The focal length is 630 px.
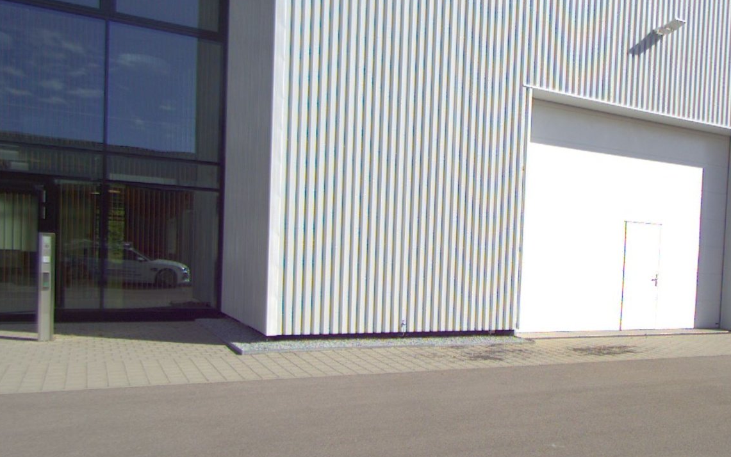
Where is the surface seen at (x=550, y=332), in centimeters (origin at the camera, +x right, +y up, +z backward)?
(355, -190, -1173)

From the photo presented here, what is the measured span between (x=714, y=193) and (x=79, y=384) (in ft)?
45.1

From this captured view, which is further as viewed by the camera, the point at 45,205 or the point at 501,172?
the point at 45,205

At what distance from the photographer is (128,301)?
12431mm

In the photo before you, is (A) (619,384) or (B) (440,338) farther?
(B) (440,338)

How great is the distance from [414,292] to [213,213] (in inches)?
192

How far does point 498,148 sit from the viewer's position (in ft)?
36.4

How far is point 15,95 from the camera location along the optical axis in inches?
465

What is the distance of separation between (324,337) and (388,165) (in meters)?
2.83

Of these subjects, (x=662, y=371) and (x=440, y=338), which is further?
(x=440, y=338)

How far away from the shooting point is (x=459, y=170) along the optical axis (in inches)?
426

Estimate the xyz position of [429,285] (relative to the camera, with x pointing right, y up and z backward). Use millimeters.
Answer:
(1093, -919, -10561)

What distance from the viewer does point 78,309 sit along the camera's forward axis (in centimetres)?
1207

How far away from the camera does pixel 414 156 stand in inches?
412

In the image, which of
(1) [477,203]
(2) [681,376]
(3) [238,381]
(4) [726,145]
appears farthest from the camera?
(4) [726,145]

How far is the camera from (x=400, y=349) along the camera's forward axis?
9129 millimetres

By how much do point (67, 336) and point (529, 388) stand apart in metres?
6.73

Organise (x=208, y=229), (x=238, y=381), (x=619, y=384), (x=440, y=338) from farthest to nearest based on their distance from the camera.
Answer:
(x=208, y=229)
(x=440, y=338)
(x=619, y=384)
(x=238, y=381)

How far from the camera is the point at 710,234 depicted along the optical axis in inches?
560

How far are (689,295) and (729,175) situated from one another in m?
2.90

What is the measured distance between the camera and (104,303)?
1218 cm

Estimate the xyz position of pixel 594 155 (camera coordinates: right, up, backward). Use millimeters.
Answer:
(4751, 1467, -12831)

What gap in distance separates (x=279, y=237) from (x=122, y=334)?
2.87 meters
